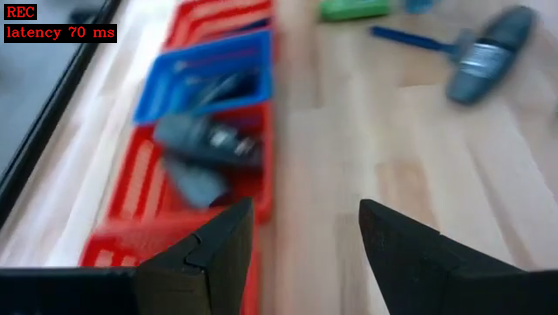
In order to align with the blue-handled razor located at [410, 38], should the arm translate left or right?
Right
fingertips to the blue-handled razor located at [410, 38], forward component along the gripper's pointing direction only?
27.8 centimetres
